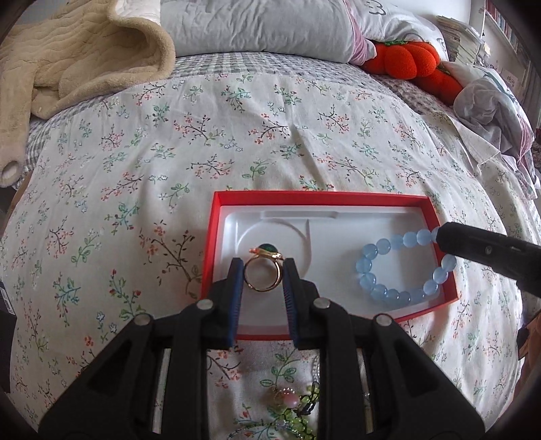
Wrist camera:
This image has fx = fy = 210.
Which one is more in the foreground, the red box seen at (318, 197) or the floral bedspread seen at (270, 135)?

the red box

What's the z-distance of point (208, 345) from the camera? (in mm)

roughly 65 mm

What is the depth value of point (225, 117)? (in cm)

roughly 28.2 cm

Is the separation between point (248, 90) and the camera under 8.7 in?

nope

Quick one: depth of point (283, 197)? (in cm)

roughly 14.2 cm

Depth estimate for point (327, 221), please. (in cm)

roughly 14.8 cm

